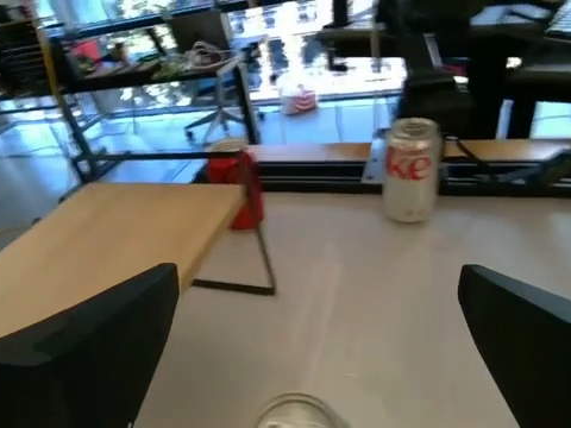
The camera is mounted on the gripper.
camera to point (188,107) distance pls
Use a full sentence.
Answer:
The distance from the camera to point (188,107) is 321.1cm.
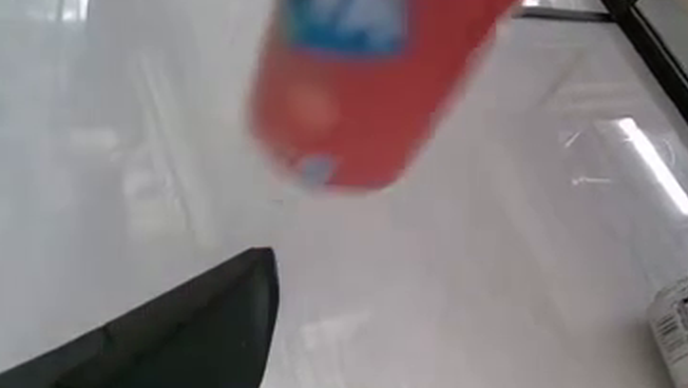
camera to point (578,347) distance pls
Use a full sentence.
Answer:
The distance from the camera to point (578,347) is 31.3cm.
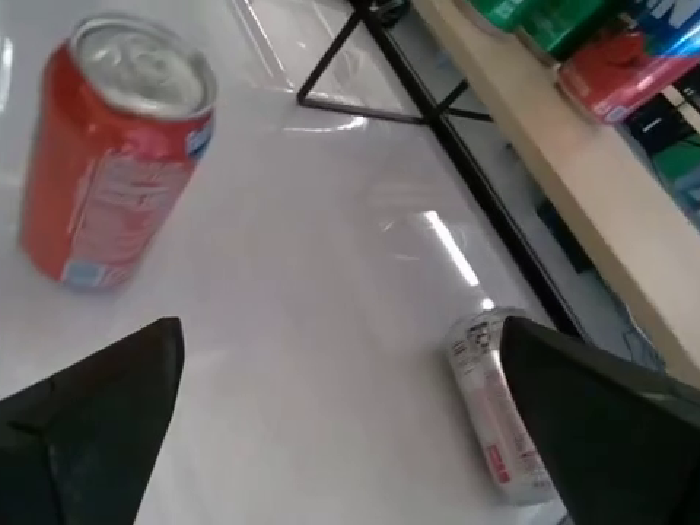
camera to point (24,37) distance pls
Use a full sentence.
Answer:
The distance from the camera to point (24,37) is 29.2cm.
